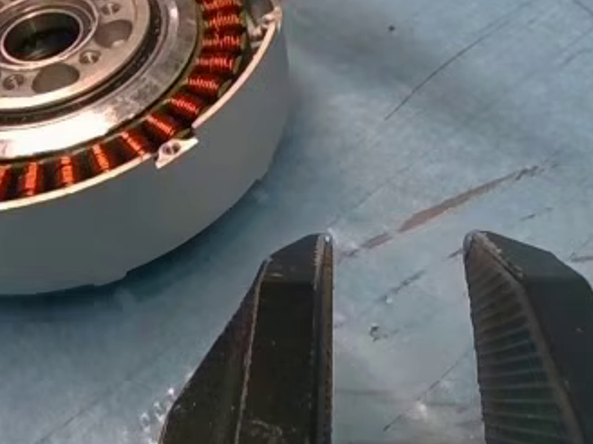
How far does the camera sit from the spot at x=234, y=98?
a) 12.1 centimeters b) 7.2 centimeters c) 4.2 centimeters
a) 12.1 centimeters
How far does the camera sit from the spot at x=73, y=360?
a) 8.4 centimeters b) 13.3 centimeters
b) 13.3 centimeters
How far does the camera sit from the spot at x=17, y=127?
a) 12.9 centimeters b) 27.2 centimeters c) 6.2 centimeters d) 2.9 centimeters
a) 12.9 centimeters
